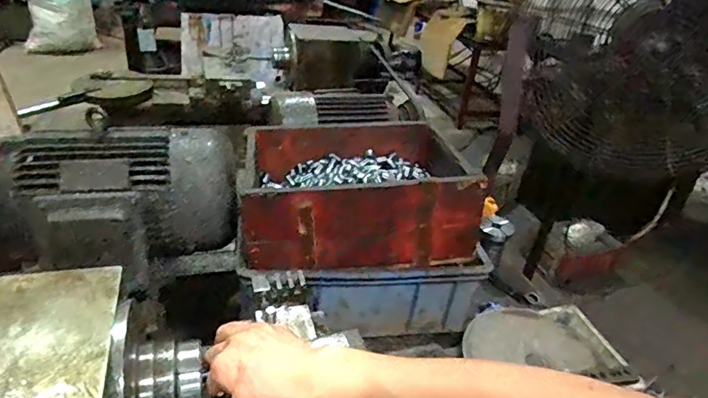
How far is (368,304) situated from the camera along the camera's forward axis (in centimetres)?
77.3

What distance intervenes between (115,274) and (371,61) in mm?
1091

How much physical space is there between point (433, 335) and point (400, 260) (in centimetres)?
17.8

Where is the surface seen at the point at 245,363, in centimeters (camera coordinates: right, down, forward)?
(-8.6, 13.0, 38.5)

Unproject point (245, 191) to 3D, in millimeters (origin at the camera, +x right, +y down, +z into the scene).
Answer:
(-147, -10, 660)

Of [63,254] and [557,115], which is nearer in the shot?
[63,254]

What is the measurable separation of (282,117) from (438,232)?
1.457 ft

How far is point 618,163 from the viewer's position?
2.60 metres

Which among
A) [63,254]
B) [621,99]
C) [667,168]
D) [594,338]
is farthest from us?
[667,168]

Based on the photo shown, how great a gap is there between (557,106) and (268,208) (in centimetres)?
229.1

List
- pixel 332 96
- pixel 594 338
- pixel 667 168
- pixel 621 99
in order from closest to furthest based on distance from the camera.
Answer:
pixel 594 338
pixel 332 96
pixel 621 99
pixel 667 168

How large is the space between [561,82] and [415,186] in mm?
2150

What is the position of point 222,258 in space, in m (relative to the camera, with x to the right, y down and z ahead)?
(-0.254, 0.115, 0.937)

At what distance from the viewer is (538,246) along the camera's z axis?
212.5cm

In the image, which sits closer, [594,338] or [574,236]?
[594,338]

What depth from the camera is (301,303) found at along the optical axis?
0.62 m

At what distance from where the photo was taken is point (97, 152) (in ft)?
2.17

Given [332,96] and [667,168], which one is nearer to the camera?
[332,96]

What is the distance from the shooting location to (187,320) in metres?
0.88

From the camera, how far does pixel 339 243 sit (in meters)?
0.70

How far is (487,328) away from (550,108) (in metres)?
2.25

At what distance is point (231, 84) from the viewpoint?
47.39 inches

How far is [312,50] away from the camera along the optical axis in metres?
1.33
